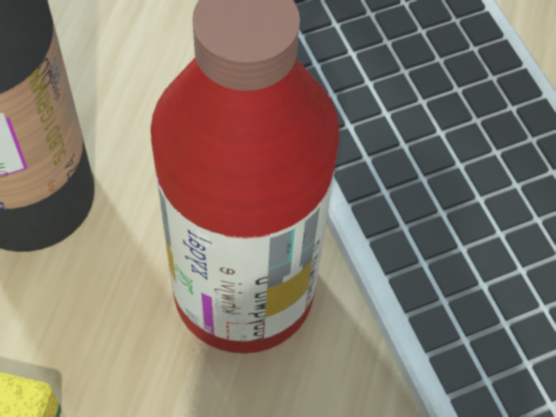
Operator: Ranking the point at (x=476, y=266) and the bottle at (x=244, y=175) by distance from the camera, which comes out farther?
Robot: point at (x=476, y=266)
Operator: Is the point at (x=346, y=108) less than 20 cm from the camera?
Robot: no
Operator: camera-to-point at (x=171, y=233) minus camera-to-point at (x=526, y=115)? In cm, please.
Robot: -11.1
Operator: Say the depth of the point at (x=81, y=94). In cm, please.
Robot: 47.9
